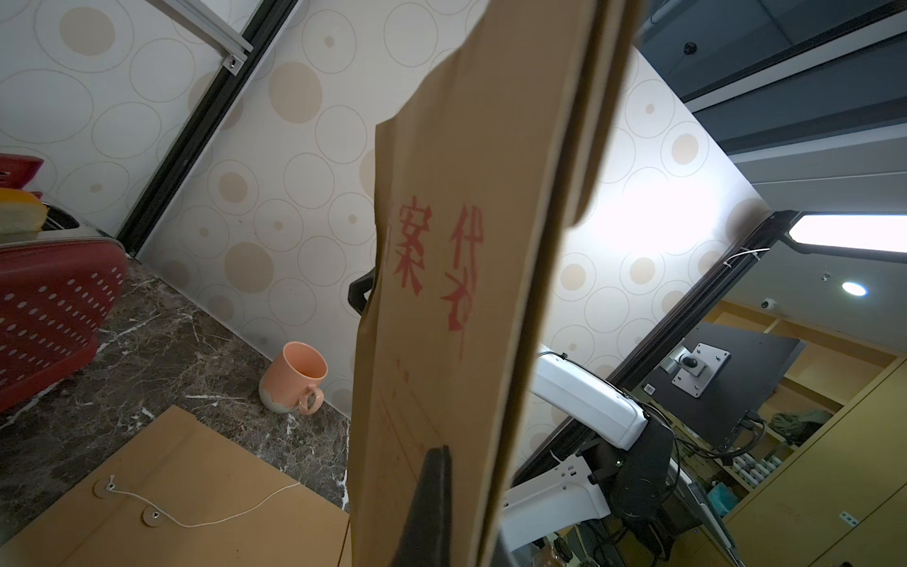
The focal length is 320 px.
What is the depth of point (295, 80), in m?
0.63
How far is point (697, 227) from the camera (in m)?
0.71
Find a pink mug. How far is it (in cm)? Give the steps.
Position in the image: (294, 378)
Opposite edges: (263, 374), (323, 381)
Apparent span = √((323 − 263)² + (381 − 374)²) = 60 px
True span ≈ 10.7 cm
Distance from the camera = focal length × true span / apparent span = 320 × 10.7 / 60 = 57.1 cm
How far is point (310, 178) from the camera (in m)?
0.66
